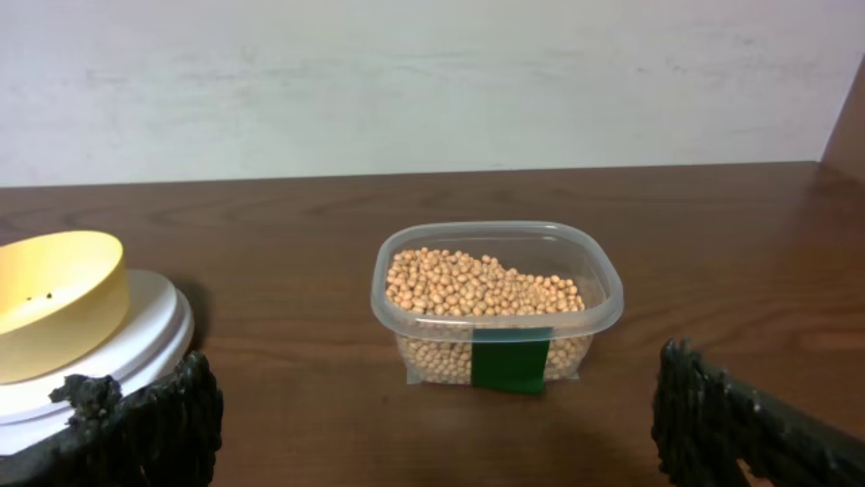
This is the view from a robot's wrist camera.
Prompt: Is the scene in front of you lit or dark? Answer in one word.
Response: Lit

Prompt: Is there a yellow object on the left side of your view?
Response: Yes, a round yellow object is at the left, on top of something white.

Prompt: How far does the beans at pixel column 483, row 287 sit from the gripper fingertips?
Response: Measured from the fingertips, the beans at pixel column 483, row 287 is 20.1 centimeters away.

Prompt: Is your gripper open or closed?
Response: Your gripper is open, with its two dark fingers spread wide apart.

